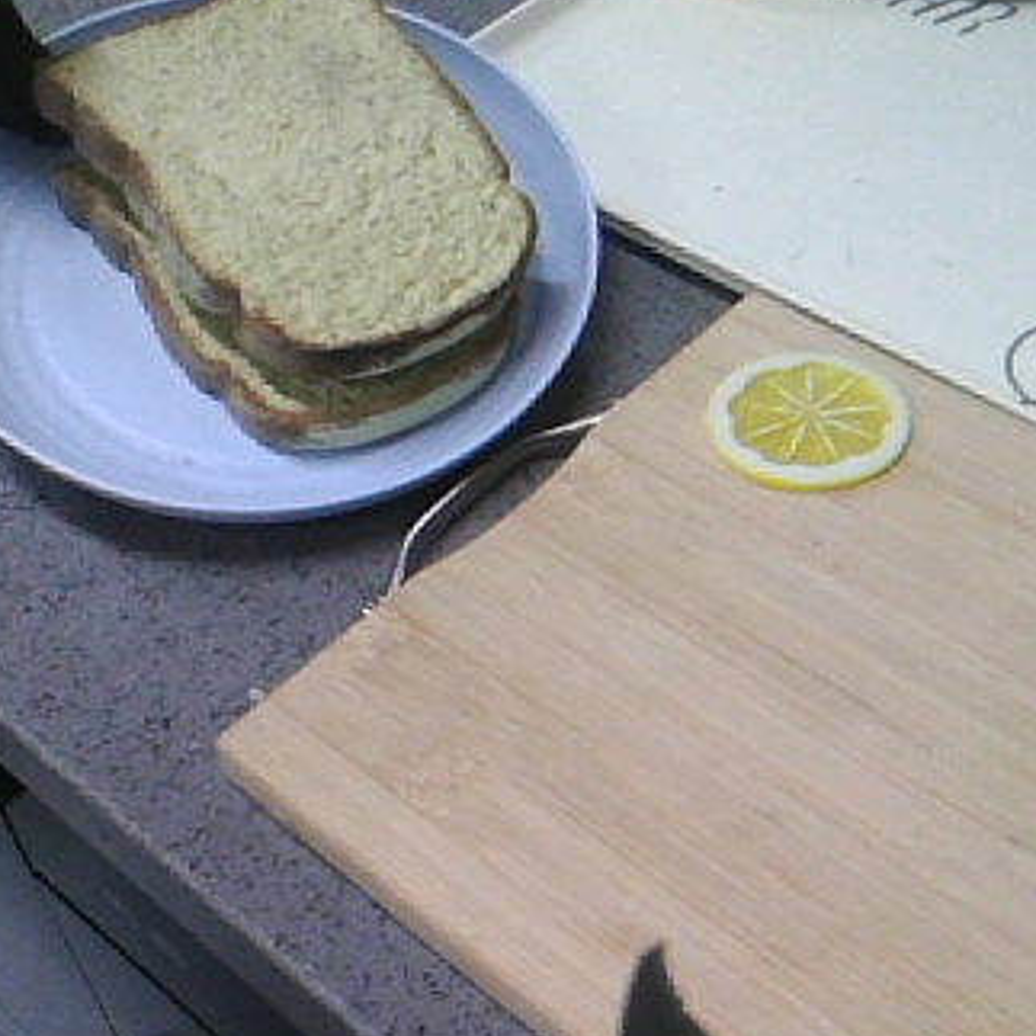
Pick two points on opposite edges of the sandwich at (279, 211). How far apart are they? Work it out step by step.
Physical size ≈ 12.5 cm
Edge pixels: (148, 310), (449, 84)
Size in the image = √((449 - 148)² + (310 - 84)²) = 376 px
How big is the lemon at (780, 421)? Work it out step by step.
Physical size ≈ 5.8 cm
Edge pixels: (707, 421), (909, 421)
Size in the image = 909 - 707 = 202 px
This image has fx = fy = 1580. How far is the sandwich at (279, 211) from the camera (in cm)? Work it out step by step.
Depth = focal length · physical size / size in the image = 1580 · 12.5 / 376 = 52.5 cm
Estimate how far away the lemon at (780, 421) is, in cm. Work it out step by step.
Depth = focal length · physical size / size in the image = 1580 · 5.8 / 202 = 45.4 cm
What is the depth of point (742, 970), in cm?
36.4
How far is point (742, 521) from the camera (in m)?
0.449
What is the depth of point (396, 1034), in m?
0.378
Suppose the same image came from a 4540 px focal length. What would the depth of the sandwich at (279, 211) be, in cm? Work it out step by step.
Depth = focal length · physical size / size in the image = 4540 · 12.5 / 376 = 150.9 cm
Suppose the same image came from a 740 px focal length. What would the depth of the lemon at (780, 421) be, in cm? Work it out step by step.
Depth = focal length · physical size / size in the image = 740 · 5.8 / 202 = 21.2 cm
